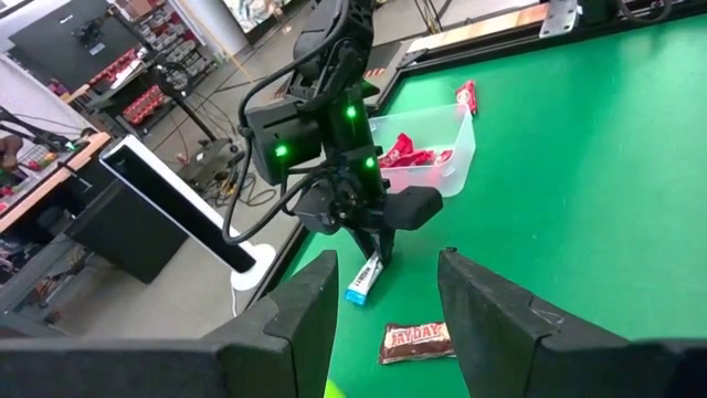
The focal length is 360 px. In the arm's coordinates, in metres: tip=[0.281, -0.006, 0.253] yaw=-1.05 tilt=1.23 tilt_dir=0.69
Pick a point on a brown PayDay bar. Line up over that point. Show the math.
Brown PayDay bar: pixel (421, 342)
Going straight down, the gripper lands: below the image
Error right in the image ~ -0.056 m
Error up in the image ~ 0.100 m
Image right, in the arm's axes = (cos(yaw), sin(yaw)) = (cos(-1.05), sin(-1.05)) = (0.498, -0.867)
Image up, in the arm's axes = (-sin(yaw), cos(yaw)) = (0.867, 0.498)
Move = error right * image right + error up * image up = -0.056 * (0.498, -0.867) + 0.100 * (0.867, 0.498) = (0.059, 0.098) m
Target = tip + move = (0.281, -0.006) + (0.059, 0.098) = (0.340, 0.092) m
Distance to move = sqrt(0.059**2 + 0.098**2) = 0.114 m
Lined up already (within 0.02 m)? 0.114 >= 0.02, so no
